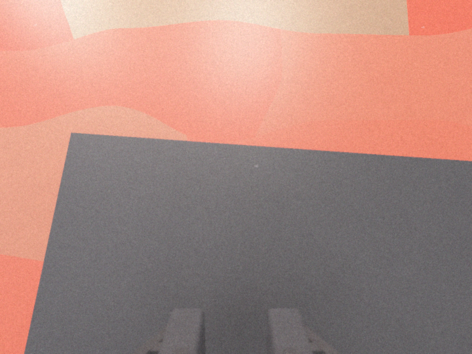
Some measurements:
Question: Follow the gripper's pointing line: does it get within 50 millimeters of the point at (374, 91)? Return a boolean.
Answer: False

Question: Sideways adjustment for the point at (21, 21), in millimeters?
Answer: Left by 88 millimeters

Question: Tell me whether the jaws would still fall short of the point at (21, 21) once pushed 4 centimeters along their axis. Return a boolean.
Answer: True

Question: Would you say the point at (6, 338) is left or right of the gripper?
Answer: Left

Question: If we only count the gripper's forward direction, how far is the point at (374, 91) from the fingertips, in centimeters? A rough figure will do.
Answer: 5 centimeters

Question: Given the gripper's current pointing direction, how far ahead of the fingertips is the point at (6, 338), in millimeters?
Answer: 18 millimeters

